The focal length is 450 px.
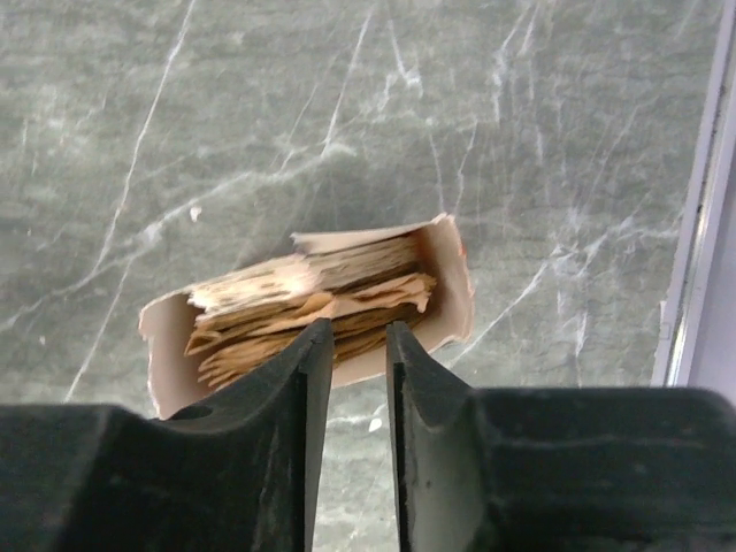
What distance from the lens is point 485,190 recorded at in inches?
12.33

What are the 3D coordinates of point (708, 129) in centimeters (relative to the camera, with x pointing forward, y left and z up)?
(31.7, -23.6, 10.2)

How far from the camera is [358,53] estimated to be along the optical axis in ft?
0.996

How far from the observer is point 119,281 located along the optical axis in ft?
1.025

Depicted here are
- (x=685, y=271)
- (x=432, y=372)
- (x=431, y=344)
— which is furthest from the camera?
(x=685, y=271)

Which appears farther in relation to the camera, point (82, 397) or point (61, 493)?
point (82, 397)

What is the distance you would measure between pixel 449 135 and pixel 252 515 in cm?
28.5

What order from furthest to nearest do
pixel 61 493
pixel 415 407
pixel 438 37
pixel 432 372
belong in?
pixel 438 37 → pixel 432 372 → pixel 415 407 → pixel 61 493

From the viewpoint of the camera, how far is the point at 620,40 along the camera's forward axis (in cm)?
30.7

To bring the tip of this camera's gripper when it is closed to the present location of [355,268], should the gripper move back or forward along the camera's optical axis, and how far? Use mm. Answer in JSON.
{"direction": "forward", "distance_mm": 73}

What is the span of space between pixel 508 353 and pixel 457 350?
0.123 feet

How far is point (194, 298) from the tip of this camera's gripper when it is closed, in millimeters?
92

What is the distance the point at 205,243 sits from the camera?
0.312 m

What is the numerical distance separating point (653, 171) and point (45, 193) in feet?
1.385

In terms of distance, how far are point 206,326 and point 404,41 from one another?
0.227m

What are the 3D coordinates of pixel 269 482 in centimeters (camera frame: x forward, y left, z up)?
(6.5, 1.5, -3.0)

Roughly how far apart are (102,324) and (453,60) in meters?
0.304

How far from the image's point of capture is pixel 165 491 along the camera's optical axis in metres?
0.041

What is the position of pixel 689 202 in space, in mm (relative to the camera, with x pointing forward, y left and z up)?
(319, -223, 50)

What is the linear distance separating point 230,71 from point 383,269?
182 mm

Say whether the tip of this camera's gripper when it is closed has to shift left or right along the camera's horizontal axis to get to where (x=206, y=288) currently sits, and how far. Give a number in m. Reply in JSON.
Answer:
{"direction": "left", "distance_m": 0.071}

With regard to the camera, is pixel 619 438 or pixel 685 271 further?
pixel 685 271

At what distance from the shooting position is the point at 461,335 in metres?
0.188

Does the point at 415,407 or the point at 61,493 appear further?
the point at 415,407

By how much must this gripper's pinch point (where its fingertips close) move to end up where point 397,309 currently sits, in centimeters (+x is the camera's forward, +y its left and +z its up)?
(8.1, -1.4, -0.2)

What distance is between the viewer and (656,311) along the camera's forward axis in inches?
12.73

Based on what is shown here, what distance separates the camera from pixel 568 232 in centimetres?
31.7
